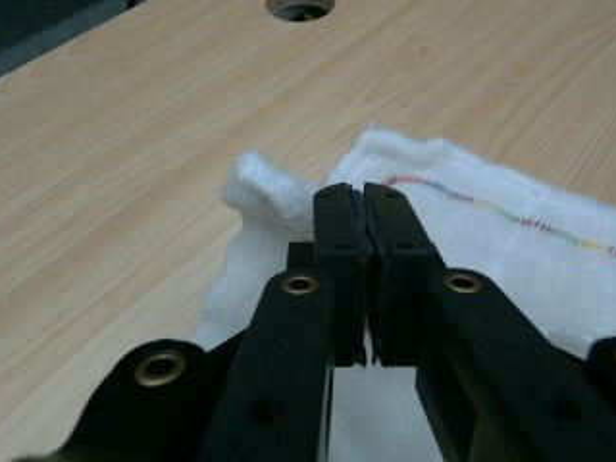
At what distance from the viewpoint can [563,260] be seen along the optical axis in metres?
0.188

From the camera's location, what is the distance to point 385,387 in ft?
0.530

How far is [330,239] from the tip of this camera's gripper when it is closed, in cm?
1.9

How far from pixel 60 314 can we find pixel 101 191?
6.6 centimetres

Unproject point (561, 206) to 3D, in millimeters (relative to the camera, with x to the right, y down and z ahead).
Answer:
(127, -12, 203)

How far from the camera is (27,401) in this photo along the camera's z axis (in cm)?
16.8

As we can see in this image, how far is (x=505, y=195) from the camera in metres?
0.208

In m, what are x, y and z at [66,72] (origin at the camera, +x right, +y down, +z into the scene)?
(-0.151, -0.100, 0.268)

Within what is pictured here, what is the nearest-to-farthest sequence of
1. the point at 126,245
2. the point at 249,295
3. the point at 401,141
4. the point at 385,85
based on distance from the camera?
the point at 249,295 < the point at 126,245 < the point at 401,141 < the point at 385,85

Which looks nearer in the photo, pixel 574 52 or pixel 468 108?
pixel 468 108

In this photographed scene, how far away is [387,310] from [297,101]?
0.617ft

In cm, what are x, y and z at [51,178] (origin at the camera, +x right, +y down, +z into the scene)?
(-13.5, -2.8, 22.5)

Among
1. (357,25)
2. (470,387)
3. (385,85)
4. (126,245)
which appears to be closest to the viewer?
(470,387)

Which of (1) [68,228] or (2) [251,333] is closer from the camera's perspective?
(2) [251,333]

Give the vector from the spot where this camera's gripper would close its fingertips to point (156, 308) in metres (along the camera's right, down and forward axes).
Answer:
(-0.075, 0.039, 0.078)

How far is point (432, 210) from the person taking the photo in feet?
0.672

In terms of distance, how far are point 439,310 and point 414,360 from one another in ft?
0.072

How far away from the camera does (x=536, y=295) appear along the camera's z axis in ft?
0.592

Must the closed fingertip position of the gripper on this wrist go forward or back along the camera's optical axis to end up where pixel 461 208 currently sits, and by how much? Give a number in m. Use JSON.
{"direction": "forward", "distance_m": 0.097}

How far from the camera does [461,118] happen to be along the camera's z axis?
23.6 centimetres

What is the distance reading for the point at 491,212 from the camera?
0.203 meters

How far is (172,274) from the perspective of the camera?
0.193 meters

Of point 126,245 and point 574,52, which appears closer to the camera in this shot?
point 126,245

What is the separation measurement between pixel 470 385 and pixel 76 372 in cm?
16.6

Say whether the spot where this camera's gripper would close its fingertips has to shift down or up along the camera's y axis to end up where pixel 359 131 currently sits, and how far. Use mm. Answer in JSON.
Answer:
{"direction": "up", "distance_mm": 51}

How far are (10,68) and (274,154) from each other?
4.782 feet

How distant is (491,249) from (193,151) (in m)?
0.162
